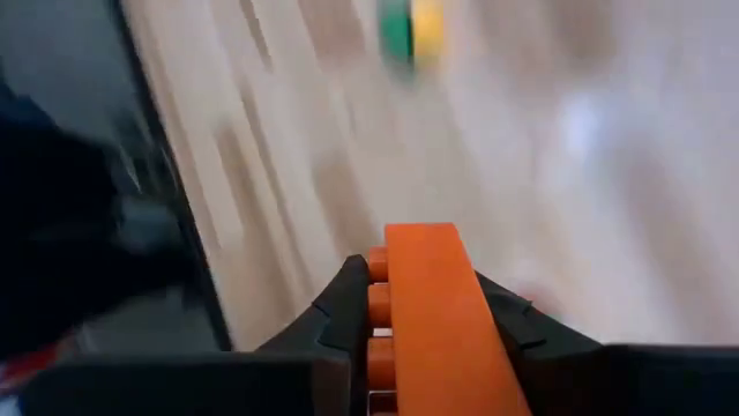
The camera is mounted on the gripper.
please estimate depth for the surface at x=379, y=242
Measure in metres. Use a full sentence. From where the picture was taken, the surface at x=379, y=242 is about 0.321 metres away.
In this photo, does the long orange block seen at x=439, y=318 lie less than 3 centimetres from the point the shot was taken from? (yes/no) No.
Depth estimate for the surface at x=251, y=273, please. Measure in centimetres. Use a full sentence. In camera coordinates, the surface at x=251, y=273 has a depth of 36.5 centimetres.
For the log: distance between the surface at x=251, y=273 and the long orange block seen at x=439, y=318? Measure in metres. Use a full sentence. Measured in 3D, the distance from the surface at x=251, y=273 to the long orange block seen at x=439, y=318 is 0.326 metres.
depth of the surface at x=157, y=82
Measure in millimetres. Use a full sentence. The surface at x=157, y=82 is at a depth of 382 millimetres.
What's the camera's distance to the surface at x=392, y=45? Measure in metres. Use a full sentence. The distance from the camera to the surface at x=392, y=45 is 0.304 metres.
